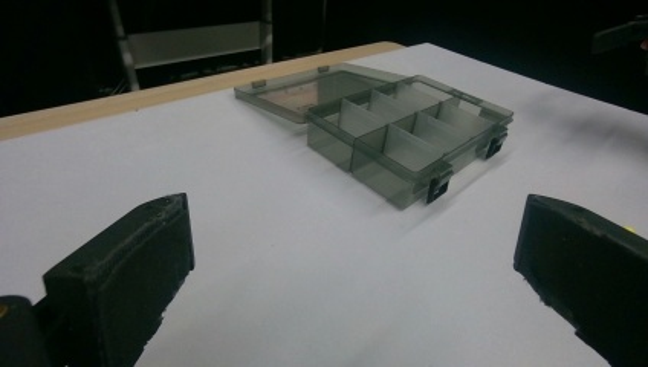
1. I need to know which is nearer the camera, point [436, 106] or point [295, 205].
point [295, 205]
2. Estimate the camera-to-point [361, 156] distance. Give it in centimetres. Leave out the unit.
29.6
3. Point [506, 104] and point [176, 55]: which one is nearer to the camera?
point [506, 104]
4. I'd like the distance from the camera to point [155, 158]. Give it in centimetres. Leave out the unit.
31.3
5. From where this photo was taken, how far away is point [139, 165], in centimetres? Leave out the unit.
30.2
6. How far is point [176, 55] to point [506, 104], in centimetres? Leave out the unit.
167.9
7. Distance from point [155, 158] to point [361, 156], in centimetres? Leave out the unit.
19.4
